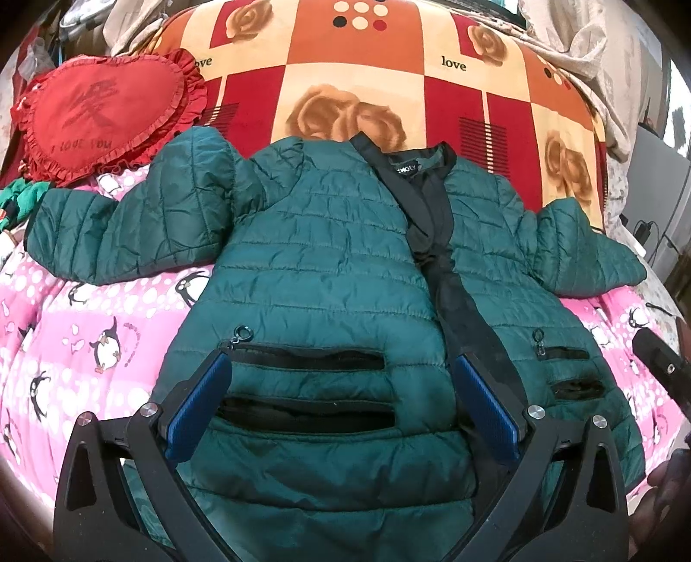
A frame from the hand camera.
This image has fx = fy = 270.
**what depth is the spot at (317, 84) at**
14.8 in

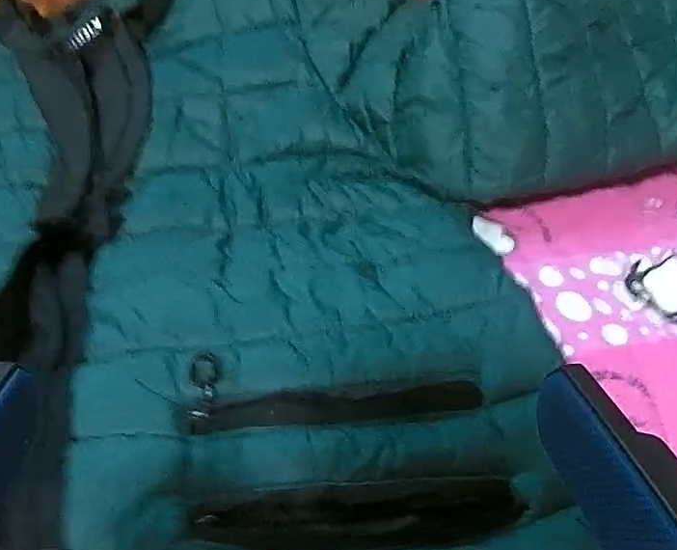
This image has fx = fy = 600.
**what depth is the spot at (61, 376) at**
9.1 in

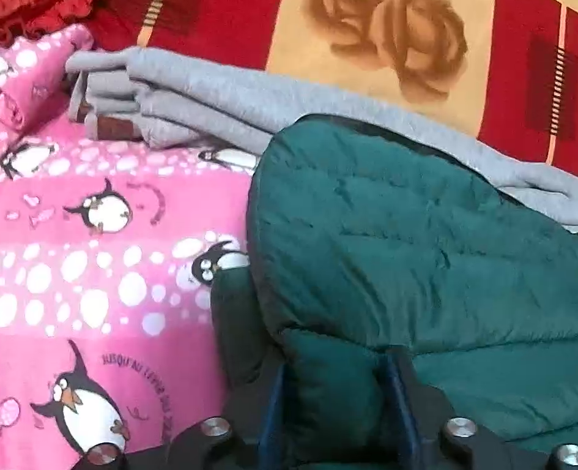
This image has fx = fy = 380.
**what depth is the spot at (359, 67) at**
15.1 in

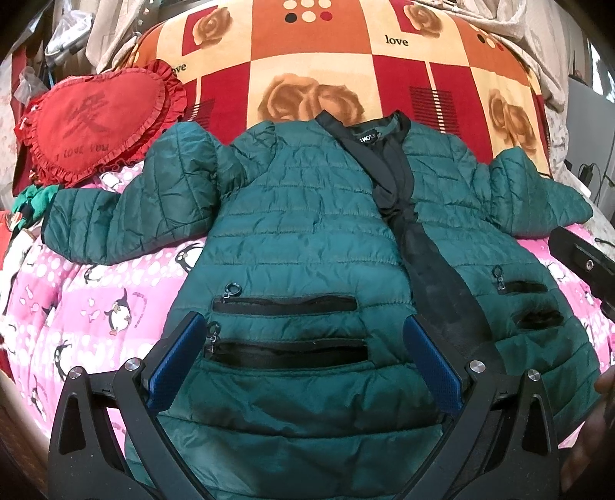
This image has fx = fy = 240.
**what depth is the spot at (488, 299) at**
6.5 in

